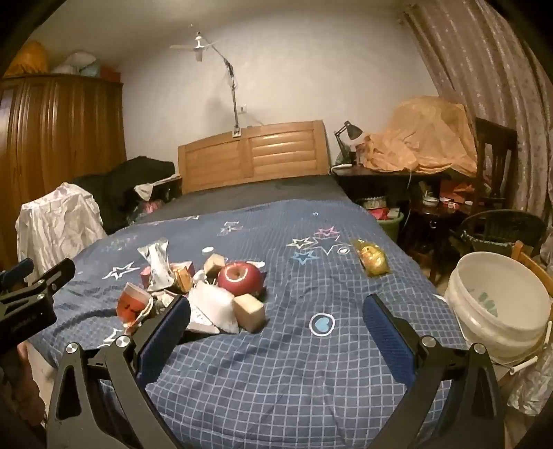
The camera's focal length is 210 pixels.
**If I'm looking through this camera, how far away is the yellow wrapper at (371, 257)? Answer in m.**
I'd say 0.365 m.

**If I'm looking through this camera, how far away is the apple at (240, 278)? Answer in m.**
I'd say 0.341 m.

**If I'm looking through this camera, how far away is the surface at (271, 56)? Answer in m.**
I'd say 1.525 m.

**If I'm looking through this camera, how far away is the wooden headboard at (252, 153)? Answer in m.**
I'd say 1.864 m.

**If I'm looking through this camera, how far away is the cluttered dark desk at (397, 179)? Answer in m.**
I'd say 1.198 m.

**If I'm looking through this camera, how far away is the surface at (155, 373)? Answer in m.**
I'd say 0.062 m.

